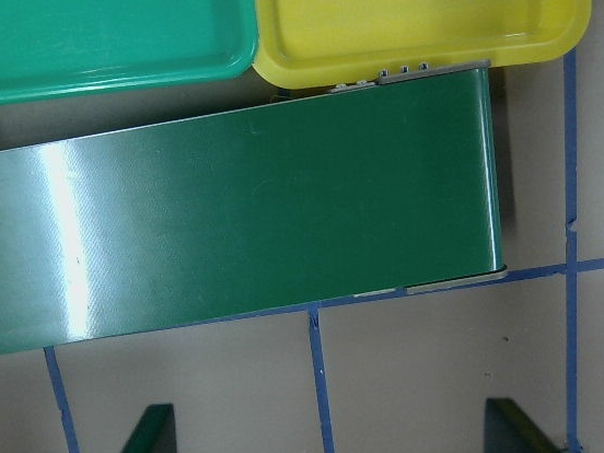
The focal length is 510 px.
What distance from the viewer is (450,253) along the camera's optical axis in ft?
1.256

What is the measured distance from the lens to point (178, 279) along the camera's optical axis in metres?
0.378

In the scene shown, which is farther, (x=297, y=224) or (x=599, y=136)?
(x=599, y=136)

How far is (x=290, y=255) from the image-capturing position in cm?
37.8

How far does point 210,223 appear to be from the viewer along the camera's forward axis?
0.371 meters

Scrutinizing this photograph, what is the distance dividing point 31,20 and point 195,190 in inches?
7.71

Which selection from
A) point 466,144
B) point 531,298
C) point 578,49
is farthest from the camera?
point 531,298

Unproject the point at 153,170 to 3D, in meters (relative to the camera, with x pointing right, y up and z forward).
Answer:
(-0.106, 0.040, 0.361)

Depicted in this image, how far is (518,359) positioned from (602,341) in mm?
82

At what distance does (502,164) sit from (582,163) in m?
0.070

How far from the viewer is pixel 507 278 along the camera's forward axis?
0.466 metres

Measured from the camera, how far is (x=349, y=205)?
372mm

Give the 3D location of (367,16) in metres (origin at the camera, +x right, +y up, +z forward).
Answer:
(0.052, 0.168, 0.410)

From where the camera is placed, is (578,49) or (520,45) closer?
(520,45)

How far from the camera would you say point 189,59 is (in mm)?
402

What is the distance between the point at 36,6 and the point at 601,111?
0.470 metres

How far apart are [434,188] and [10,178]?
30.5 cm

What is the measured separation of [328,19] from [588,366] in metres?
0.401

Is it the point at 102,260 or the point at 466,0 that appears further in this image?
the point at 466,0

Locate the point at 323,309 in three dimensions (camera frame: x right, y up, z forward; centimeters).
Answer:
(1.9, -7.5, 46.4)

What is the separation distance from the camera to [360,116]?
360mm

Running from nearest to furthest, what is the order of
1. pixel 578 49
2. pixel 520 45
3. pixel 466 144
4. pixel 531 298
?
pixel 466 144 → pixel 520 45 → pixel 578 49 → pixel 531 298

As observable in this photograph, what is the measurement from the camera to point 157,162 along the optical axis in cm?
36.0
